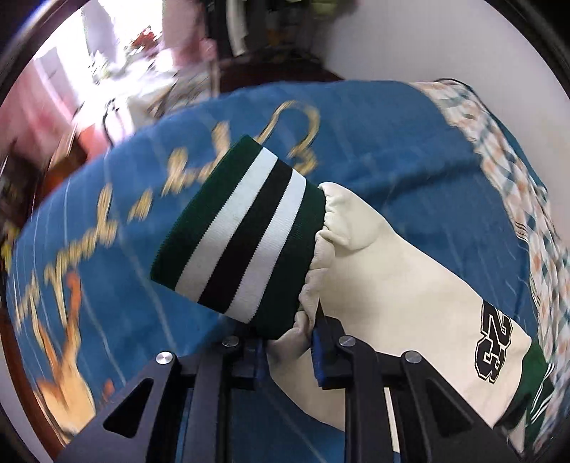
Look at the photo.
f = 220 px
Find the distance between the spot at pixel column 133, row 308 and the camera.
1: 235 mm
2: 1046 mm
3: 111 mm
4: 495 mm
3: 111 mm

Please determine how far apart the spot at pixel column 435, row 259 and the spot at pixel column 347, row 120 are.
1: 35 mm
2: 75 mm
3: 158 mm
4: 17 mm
3: 158 mm

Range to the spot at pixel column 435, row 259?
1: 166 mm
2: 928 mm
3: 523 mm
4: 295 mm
1: 166 mm

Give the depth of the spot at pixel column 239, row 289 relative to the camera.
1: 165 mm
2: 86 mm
2: 86 mm

